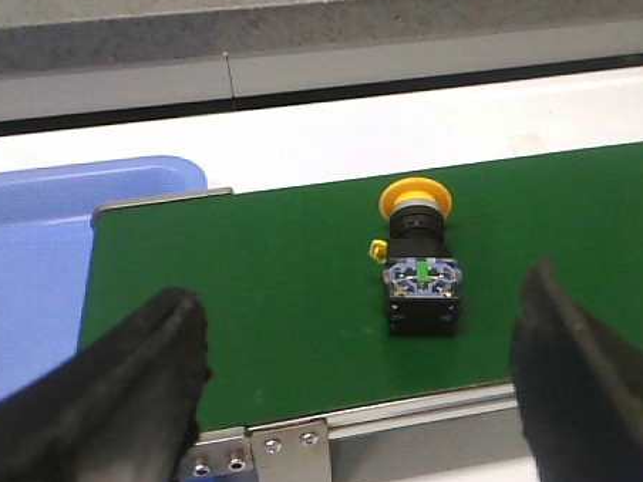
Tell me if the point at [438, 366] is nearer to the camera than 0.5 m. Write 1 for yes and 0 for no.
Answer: 1
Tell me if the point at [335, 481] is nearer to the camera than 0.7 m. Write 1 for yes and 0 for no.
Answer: 1
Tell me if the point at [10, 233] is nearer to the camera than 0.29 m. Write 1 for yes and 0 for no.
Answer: 0
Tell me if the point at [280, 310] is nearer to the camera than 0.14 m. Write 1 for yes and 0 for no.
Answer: 0
